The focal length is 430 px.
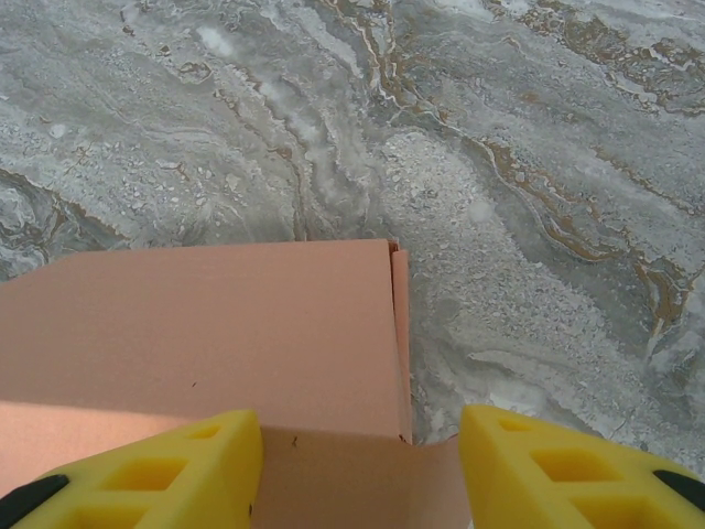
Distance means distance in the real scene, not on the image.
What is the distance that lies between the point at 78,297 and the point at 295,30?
0.208 metres

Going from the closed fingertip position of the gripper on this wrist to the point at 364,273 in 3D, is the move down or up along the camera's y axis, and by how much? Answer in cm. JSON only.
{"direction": "up", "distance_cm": 3.2}

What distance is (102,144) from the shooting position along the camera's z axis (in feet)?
0.862

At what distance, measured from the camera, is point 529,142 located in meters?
0.231

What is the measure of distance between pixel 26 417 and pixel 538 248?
0.683 feet

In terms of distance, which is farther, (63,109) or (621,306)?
(63,109)

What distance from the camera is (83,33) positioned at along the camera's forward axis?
0.955ft

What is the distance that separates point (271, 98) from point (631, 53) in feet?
0.681

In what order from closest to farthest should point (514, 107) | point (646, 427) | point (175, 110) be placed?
point (646, 427) < point (514, 107) < point (175, 110)

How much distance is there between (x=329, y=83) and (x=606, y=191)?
165mm

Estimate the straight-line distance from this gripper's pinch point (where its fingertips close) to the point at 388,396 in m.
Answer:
0.010

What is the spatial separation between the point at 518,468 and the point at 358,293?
8.4cm

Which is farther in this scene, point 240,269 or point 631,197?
point 631,197

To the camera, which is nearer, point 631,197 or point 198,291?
point 198,291

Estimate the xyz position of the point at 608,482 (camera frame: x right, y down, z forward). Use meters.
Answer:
(0.036, 0.031, 0.061)

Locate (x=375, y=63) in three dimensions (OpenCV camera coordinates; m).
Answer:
(0.013, -0.121, 0.257)

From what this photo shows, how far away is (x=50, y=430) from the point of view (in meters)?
0.097

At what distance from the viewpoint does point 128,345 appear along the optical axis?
12.1cm

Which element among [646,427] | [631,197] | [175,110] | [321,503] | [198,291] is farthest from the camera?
[175,110]

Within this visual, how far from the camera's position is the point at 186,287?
0.508 ft

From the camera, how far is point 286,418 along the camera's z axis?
94 millimetres

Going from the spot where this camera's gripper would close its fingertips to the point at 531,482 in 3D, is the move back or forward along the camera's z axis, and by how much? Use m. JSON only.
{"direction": "back", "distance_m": 0.032}

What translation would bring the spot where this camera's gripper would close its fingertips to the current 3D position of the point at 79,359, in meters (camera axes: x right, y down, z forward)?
(-0.075, -0.010, 0.022)

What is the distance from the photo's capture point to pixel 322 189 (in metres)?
0.237

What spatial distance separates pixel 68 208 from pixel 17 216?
0.109ft

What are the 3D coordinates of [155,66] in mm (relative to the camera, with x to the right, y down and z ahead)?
(-128, -128, 276)

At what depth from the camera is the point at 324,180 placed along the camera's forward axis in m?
0.239
